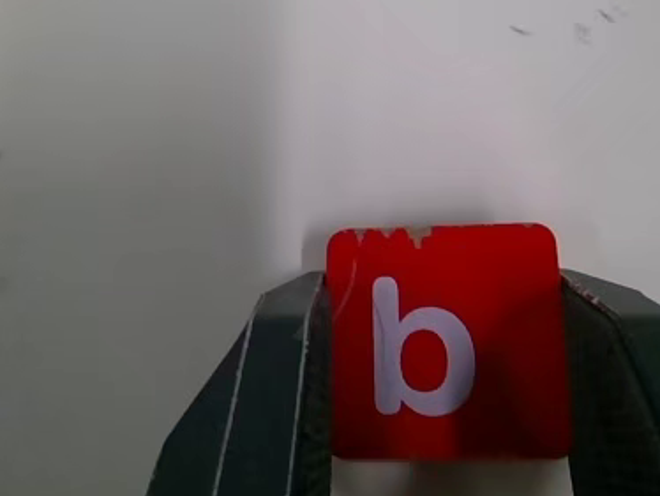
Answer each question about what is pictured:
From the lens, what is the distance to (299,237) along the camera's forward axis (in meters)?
0.12

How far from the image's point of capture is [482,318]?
0.10 meters

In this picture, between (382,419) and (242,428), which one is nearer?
(242,428)

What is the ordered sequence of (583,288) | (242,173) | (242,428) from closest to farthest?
(242,428) < (583,288) < (242,173)

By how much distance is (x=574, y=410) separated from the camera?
0.09m

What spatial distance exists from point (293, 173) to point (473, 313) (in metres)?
0.04

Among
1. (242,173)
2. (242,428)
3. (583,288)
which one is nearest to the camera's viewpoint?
(242,428)

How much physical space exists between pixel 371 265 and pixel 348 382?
0.056 ft

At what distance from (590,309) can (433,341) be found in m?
0.02

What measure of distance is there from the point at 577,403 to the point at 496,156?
0.178ft

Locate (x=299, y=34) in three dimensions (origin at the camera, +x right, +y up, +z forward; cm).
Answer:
(-0.6, 4.2, 13.7)

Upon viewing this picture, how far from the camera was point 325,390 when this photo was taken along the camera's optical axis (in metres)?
0.09

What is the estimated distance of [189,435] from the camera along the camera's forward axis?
0.07m

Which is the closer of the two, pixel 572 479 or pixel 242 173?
pixel 572 479

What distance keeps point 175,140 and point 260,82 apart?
2.0 cm

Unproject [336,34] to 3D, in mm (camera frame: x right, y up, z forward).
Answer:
(1, 42, 137)

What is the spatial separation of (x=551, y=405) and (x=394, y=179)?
0.05 m

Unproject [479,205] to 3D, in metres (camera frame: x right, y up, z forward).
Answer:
(0.026, 0.007, 0.124)

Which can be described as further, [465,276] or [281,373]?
[465,276]

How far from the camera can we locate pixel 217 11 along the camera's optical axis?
137 millimetres

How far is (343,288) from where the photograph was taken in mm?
100

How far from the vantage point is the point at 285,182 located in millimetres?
123

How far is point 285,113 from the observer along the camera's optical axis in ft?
0.42
